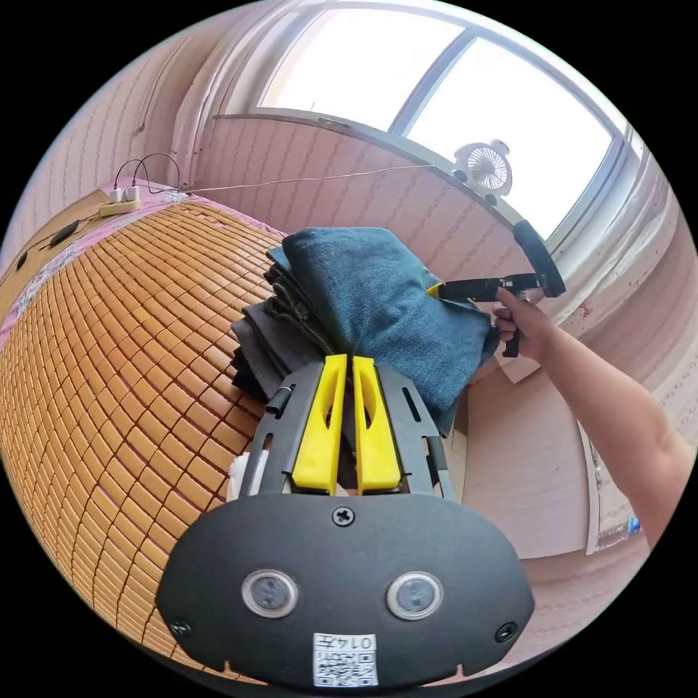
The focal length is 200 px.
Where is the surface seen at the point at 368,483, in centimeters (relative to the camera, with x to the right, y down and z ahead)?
(0.5, 4.2, 6.0)

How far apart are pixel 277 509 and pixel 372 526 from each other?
26mm

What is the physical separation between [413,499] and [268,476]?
4.6 centimetres

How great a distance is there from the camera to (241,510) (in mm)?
43

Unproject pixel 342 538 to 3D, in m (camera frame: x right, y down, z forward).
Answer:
(-0.003, 0.046, 0.040)

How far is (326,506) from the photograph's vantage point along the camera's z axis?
4.7cm

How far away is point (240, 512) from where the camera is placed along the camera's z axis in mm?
42

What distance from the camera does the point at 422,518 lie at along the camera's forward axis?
4.4 cm

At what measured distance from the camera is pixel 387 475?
0.062 meters

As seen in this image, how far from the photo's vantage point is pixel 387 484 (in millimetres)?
60

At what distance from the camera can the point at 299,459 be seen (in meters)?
0.065

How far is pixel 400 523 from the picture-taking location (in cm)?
4.3

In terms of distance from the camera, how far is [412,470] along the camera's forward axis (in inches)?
2.45

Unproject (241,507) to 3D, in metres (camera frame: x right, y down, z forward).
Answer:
(-0.032, 0.043, 0.043)
